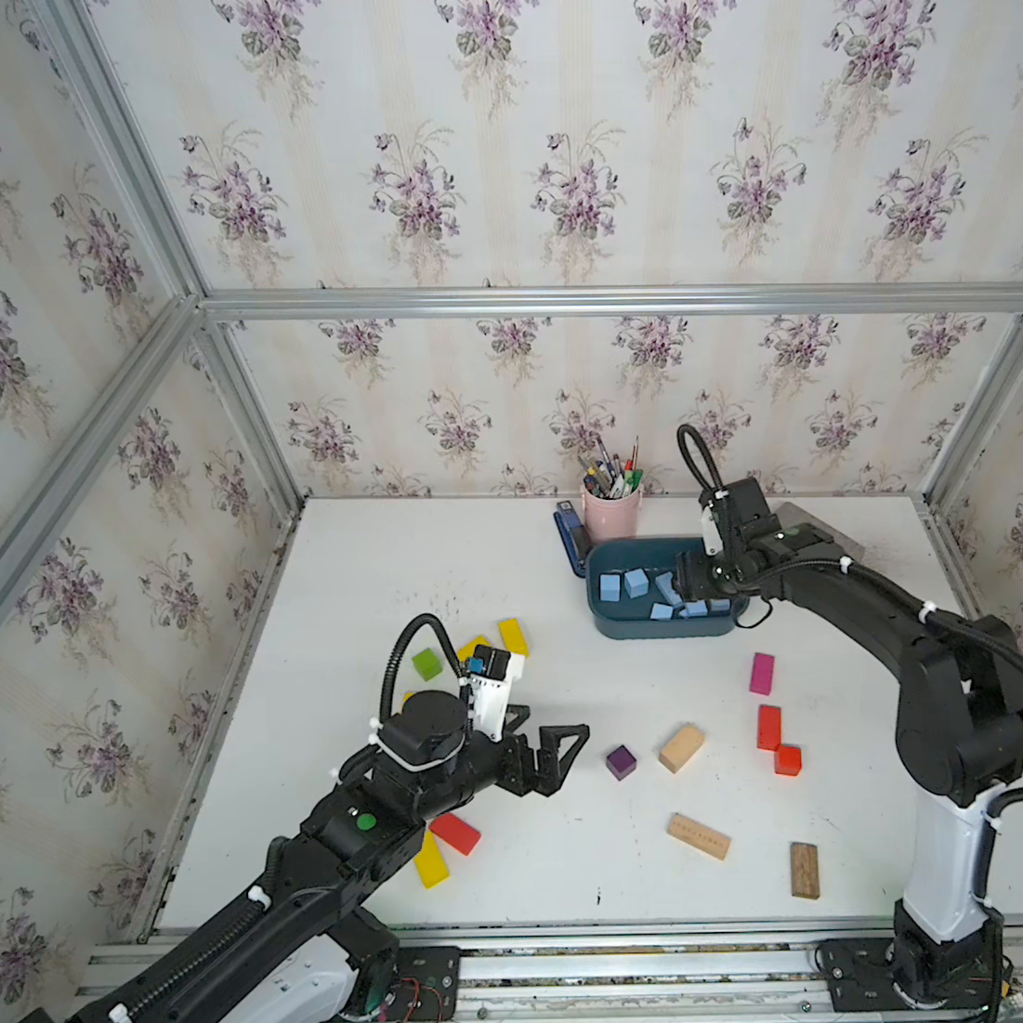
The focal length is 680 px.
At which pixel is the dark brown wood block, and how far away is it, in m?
(804, 857), 0.826 m
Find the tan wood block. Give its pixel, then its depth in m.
(689, 737), 0.919 m
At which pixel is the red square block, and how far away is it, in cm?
(788, 759), 90.2 cm
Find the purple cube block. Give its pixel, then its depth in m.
(620, 761), 0.890 m
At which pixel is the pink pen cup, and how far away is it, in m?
(604, 519), 1.132 m
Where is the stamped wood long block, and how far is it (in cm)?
(684, 829), 84.4 cm
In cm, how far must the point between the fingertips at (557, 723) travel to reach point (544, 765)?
10.1
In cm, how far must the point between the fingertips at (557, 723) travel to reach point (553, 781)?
10.3
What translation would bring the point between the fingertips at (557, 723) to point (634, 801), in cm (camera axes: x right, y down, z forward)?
9.2, 12.8, 11.1
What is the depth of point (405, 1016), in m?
0.701
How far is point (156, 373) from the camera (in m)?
0.829
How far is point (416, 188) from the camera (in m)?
0.876
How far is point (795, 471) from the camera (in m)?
1.239
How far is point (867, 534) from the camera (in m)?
1.177
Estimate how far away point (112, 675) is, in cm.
81.4
